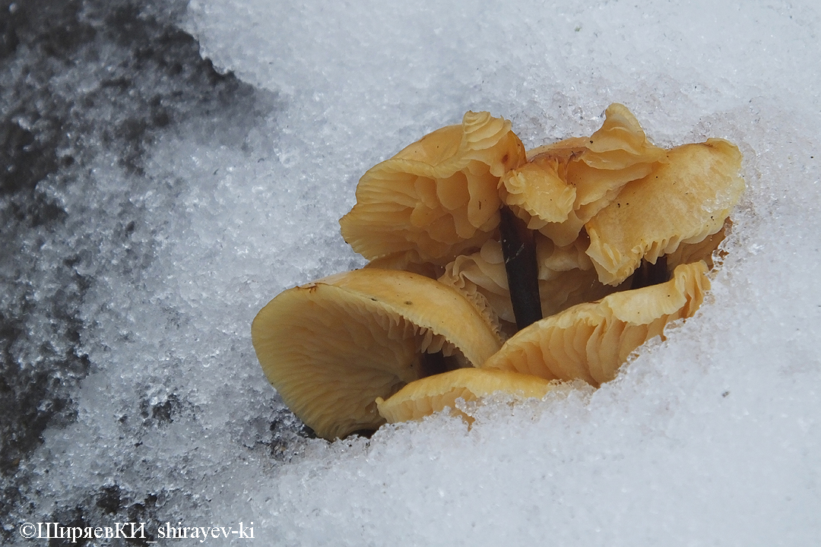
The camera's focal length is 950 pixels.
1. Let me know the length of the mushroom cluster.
8.8 cm.
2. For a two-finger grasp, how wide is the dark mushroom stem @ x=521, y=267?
0.6 cm.
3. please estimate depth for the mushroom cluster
17.2 cm.
